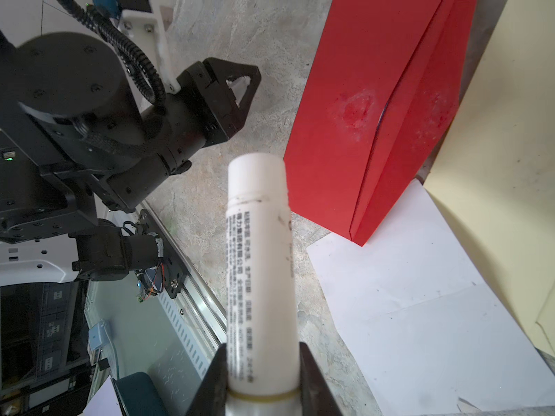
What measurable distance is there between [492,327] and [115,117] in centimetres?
29.3

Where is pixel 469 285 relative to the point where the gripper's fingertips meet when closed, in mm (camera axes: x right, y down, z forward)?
(145, -4, 85)

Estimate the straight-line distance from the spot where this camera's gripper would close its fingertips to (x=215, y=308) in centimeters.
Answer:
29.5

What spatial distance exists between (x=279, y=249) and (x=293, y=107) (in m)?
0.243

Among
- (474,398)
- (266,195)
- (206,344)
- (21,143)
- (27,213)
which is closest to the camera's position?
(266,195)

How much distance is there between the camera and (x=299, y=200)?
0.905 ft

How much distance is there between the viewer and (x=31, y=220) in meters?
0.160

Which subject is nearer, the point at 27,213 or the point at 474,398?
the point at 27,213

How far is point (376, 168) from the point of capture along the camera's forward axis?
0.230 meters

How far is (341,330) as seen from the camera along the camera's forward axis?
0.791ft

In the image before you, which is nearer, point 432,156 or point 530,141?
point 530,141

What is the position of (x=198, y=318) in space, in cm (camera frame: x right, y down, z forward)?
(-13.6, 17.8, 37.7)

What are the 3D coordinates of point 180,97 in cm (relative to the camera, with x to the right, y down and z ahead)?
(-9.1, -9.5, 21.5)

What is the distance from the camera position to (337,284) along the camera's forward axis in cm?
24.6

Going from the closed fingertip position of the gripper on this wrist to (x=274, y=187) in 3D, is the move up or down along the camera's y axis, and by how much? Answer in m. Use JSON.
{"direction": "up", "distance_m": 0.063}

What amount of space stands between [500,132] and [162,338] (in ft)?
1.822

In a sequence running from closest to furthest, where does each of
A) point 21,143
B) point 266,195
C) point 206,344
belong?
point 266,195 < point 21,143 < point 206,344

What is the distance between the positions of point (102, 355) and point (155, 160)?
2.516 ft

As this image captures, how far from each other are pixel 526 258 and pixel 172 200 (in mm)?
464

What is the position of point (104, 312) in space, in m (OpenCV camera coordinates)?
(-0.523, 0.296, 0.641)

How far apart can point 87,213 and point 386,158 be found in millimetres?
268

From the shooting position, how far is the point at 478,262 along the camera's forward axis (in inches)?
7.30

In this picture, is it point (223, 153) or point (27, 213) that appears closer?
point (27, 213)

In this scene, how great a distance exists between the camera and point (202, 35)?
0.394 m

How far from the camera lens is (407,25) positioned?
0.724 feet

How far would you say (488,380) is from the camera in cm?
18.0

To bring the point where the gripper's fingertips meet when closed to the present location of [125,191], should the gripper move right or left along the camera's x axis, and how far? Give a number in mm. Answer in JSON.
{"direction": "left", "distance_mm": 120}
